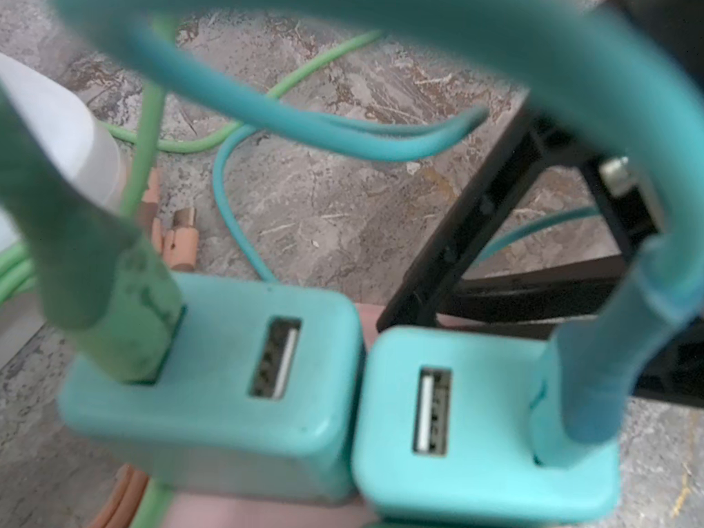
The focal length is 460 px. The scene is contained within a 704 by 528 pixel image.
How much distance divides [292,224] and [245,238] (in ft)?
0.054

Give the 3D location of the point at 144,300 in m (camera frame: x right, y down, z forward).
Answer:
(-0.029, 0.005, 0.077)

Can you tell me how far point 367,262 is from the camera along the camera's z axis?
16.8 centimetres

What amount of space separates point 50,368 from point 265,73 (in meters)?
0.126

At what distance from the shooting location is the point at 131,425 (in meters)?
0.080

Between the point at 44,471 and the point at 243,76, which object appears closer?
the point at 44,471

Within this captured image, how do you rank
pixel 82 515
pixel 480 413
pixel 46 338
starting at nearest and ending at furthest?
pixel 480 413
pixel 82 515
pixel 46 338

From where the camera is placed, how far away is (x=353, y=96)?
0.202 metres

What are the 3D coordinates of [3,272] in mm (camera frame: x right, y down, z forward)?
(-79, 3, 129)

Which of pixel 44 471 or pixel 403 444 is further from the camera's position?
pixel 44 471

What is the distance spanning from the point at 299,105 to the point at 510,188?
0.138 m

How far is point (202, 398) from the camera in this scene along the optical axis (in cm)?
8.0

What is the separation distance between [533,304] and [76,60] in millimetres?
200

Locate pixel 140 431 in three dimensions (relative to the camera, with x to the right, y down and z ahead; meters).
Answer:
(-0.032, 0.025, 0.080)

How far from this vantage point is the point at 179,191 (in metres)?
0.186

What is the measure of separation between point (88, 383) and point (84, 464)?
81 millimetres

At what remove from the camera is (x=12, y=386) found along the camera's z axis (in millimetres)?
159

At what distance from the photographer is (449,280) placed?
0.319 ft

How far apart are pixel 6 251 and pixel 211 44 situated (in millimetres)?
123

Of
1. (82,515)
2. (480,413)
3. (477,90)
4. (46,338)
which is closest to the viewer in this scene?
(480,413)

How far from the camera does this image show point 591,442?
0.058 meters

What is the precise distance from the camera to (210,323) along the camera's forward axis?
3.39 inches

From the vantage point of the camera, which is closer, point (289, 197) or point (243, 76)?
point (289, 197)
